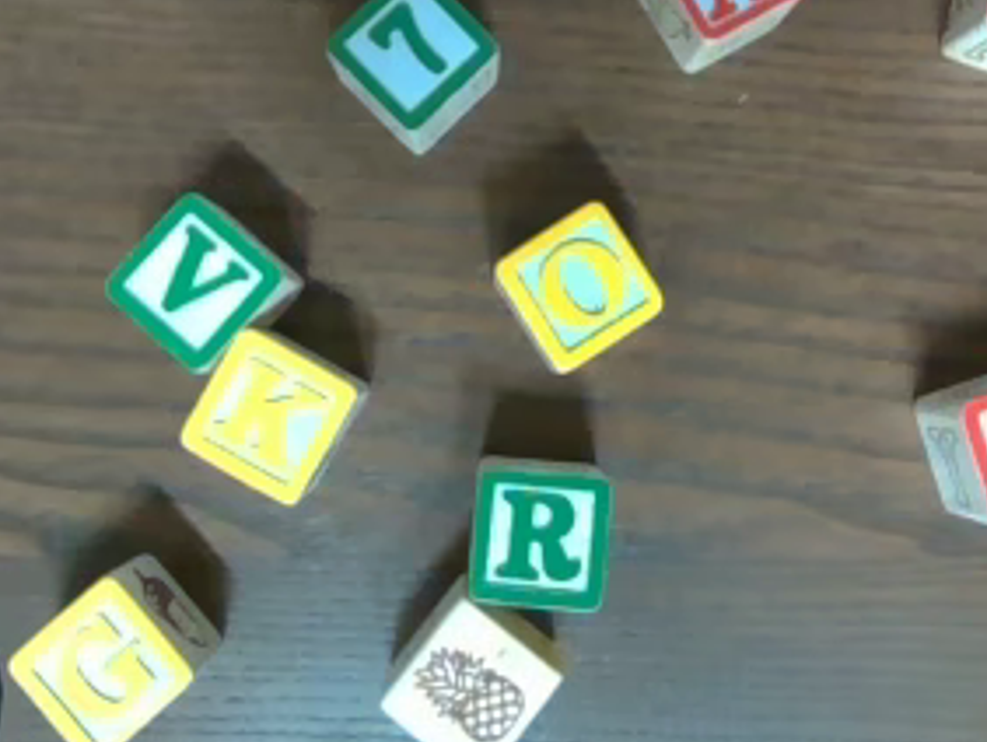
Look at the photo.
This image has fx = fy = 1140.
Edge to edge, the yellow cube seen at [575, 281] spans 3.0 centimetres.
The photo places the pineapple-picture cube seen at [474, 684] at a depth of 24.9 centimetres.
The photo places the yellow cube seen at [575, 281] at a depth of 25.9 centimetres.
